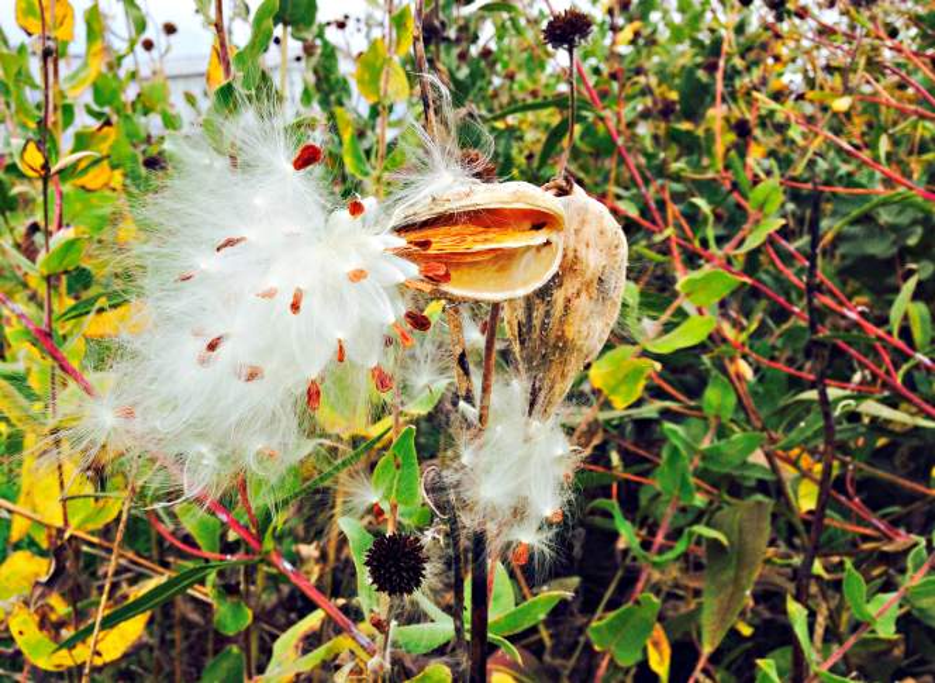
Identify whichever of the dried seed pod husk seen at x=569, y=304 and the yellow leaf seen at x=80, y=651 lies farther from the camera.
A) the yellow leaf
B) the dried seed pod husk
A)
Now find how far the green leaf seen at x=151, y=599 is from the dried flower head seen at x=396, y=564.
A) 10.7 cm
B) 2.4 cm
C) 5.1 cm
A)
Need depth of the green leaf seen at x=151, y=599 from the camera.
A) 55.0 cm
B) 26.8 cm
A)
depth from camera for the dried flower head seen at x=396, y=564
A) 26.5 cm
B) 13.4 cm
C) 6.8 cm
D) 52.4 cm
D)
Give me the direct distance from the dried seed pod husk seen at x=569, y=304 to the yellow leaf seen at x=80, y=651.
A) 37.9 cm
B) 24.0 cm
C) 59.8 cm
D) 15.2 cm
A)
Now find how far the spot at x=162, y=272 is from the spot at x=311, y=280.
A) 4.5 cm
B) 9.6 cm
C) 2.1 cm
B)
Along the viewing direction, how far away is the spot at x=486, y=518?
A) 5.3 cm
B) 24.7 cm
C) 11.5 cm
D) 53.2 cm
D)
Report the depth value at the spot at x=313, y=247.
A) 48.1 cm
B) 31.1 cm
C) 20.1 cm
A)
